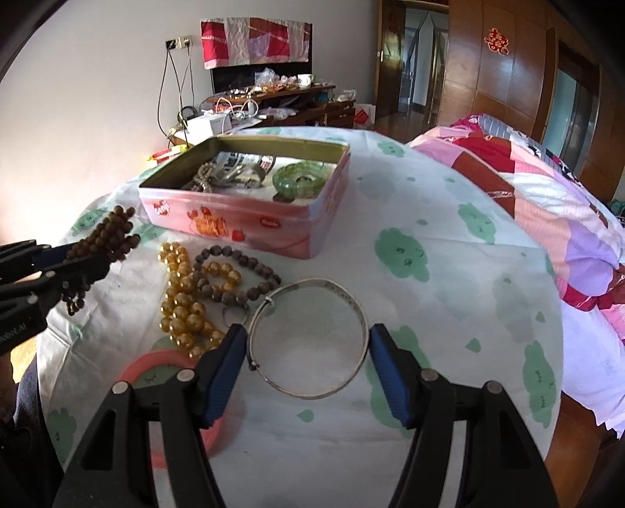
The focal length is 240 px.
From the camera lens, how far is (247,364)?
134 millimetres

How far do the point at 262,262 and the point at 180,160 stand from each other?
0.189 meters

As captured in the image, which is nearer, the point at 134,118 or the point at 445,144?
the point at 445,144

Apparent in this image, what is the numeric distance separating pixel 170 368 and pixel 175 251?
0.342 ft

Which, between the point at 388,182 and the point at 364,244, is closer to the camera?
the point at 364,244

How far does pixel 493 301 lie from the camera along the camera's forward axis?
15.1 centimetres

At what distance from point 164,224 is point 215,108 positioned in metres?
1.434

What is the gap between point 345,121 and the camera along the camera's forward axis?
69.80 inches

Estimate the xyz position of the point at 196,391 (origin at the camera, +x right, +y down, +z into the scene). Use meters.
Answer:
(-0.037, 0.042, 0.067)

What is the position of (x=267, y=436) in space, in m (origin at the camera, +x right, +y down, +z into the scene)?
(-0.020, 0.091, 0.104)

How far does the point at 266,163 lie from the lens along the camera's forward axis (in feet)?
0.981

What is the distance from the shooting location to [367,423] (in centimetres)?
10.8

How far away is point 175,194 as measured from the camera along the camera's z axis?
0.183 meters

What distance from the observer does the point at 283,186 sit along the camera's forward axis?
0.239 meters

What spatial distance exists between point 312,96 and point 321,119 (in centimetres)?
21.2

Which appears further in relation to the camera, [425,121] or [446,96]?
[425,121]

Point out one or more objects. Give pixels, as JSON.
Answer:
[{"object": "silver bangle", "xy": [308, 337]}]

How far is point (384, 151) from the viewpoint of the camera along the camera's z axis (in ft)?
1.079
